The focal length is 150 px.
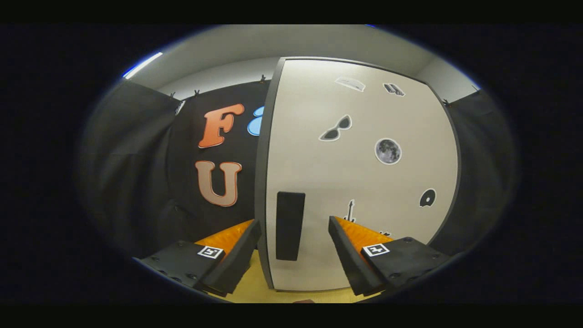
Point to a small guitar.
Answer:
(349, 215)

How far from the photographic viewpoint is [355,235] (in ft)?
0.349

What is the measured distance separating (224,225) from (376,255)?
73.7 cm

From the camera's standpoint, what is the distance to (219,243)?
9.1 cm

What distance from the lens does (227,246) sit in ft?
0.292

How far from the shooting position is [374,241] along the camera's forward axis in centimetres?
9.0

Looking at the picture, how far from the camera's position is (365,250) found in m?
0.076

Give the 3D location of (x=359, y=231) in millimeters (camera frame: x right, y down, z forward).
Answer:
(57, 62, 112)

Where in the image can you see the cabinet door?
[364,181]

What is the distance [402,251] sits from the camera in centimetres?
6.1

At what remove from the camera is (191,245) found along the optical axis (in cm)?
7.2

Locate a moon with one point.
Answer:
(387, 151)

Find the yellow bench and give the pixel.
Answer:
(255, 289)

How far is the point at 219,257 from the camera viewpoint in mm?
69

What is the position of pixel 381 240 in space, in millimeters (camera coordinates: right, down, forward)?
(68, 63, 89)

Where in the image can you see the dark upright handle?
[290,225]
